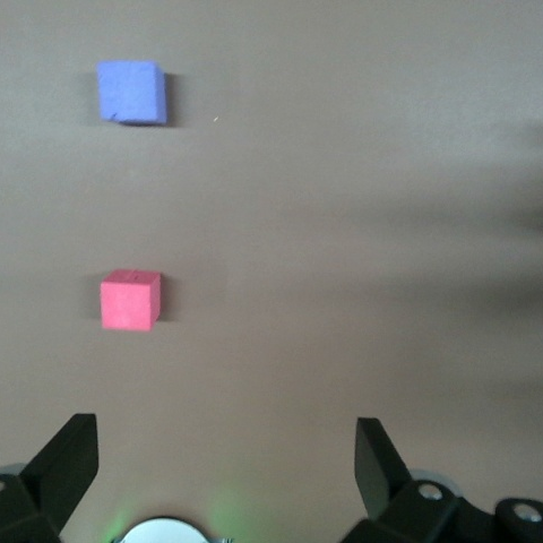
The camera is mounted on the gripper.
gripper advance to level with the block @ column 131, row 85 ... 322 mm
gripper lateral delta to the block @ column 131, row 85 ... left by 121 mm
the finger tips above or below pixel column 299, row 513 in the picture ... above
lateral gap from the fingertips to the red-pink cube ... left by 141 mm
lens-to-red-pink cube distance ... 528 mm
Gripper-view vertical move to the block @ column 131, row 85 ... up
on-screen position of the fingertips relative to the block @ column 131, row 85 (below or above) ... below
